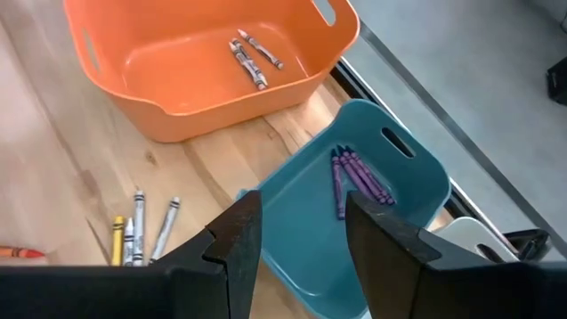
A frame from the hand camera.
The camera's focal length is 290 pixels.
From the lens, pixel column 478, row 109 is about 1655 mm away.
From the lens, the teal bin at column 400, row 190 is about 356 mm away.
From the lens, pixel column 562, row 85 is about 1731 mm away.
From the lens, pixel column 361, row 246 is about 89 mm away.
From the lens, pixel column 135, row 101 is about 232 mm away.
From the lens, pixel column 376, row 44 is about 1739 mm away.
